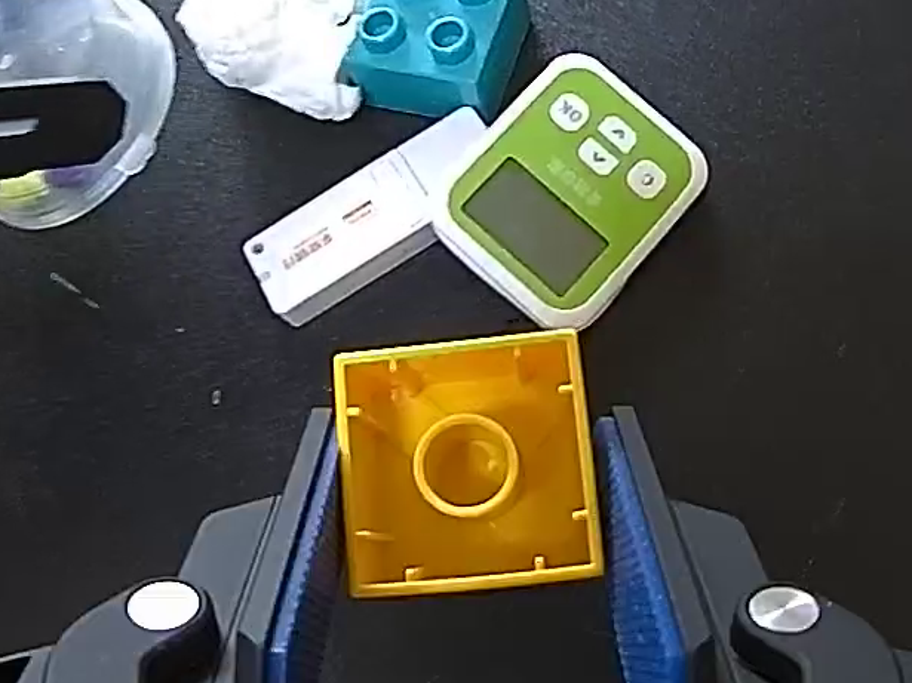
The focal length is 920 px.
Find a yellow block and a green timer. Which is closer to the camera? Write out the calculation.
Yellow block: pixel (469, 480), depth ≈ 11.1 cm
Green timer: pixel (577, 185), depth ≈ 17.5 cm
Comparison: 11.1 < 17.5
Closer to the camera: yellow block
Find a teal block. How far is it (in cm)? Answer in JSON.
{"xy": [436, 39], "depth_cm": 18.7}
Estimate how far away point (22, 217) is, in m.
0.19
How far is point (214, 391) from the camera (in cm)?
18.6
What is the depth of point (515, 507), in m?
0.11
